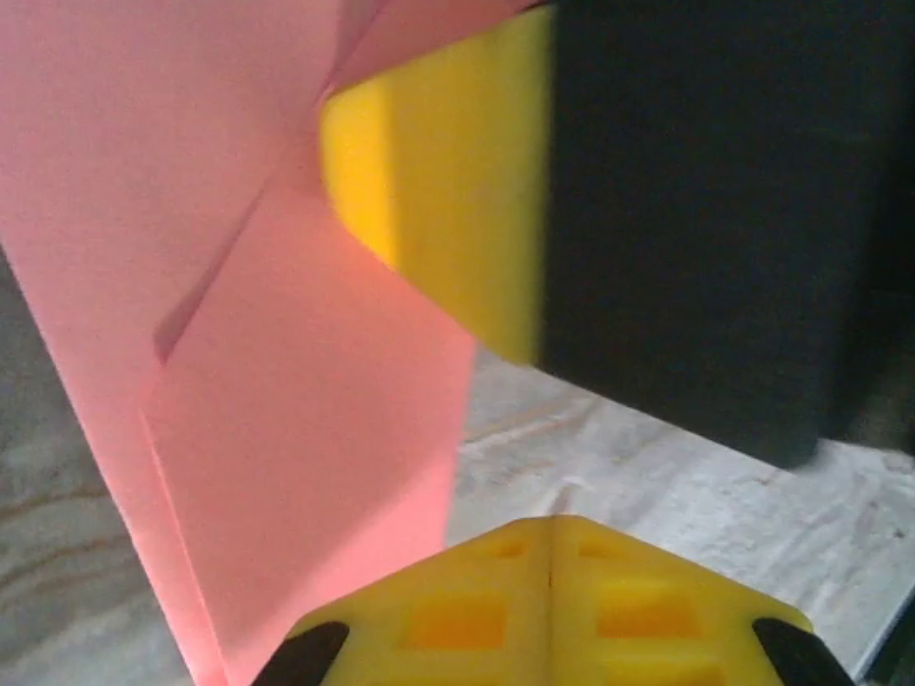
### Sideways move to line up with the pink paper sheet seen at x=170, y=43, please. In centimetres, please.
left 4.4

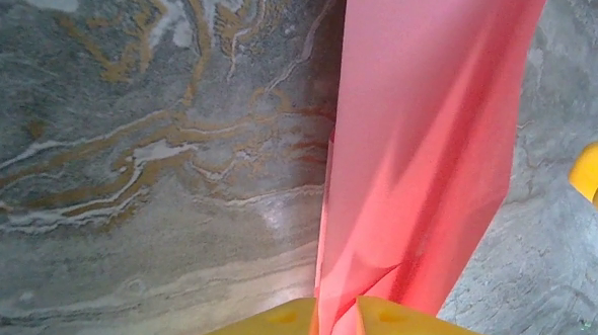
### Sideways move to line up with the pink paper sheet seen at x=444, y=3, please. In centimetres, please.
right 3.0

